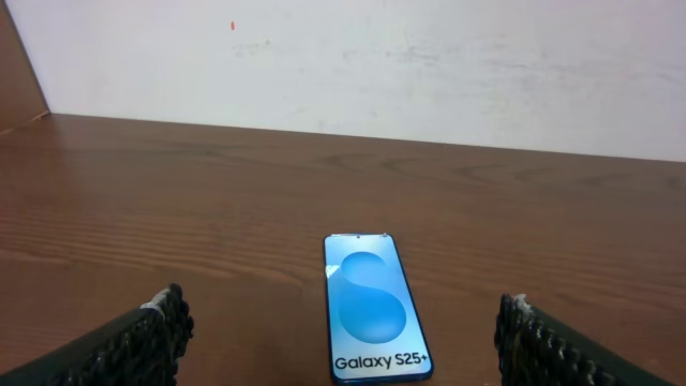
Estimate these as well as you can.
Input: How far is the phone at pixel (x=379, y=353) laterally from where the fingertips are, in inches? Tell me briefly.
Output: Roughly 1.0 in to the right for the phone.
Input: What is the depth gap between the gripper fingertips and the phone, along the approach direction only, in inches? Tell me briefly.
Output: Roughly 4.3 in ahead of the tips.
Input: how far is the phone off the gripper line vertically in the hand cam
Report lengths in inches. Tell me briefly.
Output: A correction of 5.8 in down.
